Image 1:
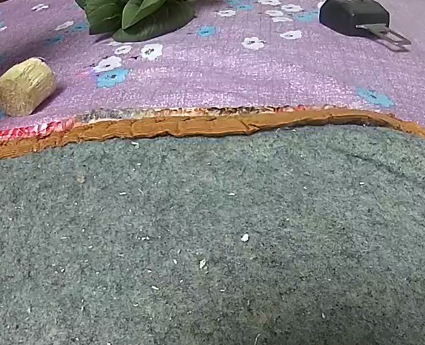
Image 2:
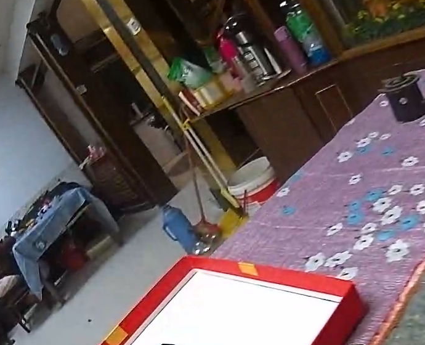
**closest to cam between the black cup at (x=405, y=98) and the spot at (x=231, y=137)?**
The black cup at (x=405, y=98)

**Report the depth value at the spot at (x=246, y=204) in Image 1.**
15.1 centimetres

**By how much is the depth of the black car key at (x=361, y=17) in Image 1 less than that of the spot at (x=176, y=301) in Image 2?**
14.6 centimetres

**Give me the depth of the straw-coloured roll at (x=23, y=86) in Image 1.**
22.9 centimetres

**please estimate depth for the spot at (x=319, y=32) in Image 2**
149.8 centimetres

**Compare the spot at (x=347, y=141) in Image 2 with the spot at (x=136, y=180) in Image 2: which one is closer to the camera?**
The spot at (x=347, y=141) in Image 2

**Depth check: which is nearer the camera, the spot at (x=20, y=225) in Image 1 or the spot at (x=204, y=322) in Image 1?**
The spot at (x=204, y=322) in Image 1

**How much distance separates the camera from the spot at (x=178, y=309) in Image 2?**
42.2 centimetres

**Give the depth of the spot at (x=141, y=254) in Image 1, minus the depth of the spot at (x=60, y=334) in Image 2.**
-254.9 centimetres

